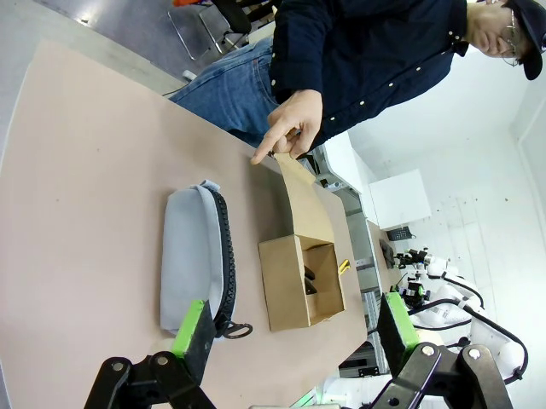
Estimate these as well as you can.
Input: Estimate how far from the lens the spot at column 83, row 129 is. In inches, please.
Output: It's about 13.4 in away.
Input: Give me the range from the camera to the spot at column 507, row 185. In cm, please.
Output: Maybe 277.8 cm.
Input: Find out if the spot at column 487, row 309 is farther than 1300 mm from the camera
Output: Yes
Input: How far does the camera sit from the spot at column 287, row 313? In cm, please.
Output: Maybe 57.4 cm.
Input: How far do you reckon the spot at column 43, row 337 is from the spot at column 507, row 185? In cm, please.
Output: It's about 385.2 cm.
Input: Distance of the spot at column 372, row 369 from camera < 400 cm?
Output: Yes
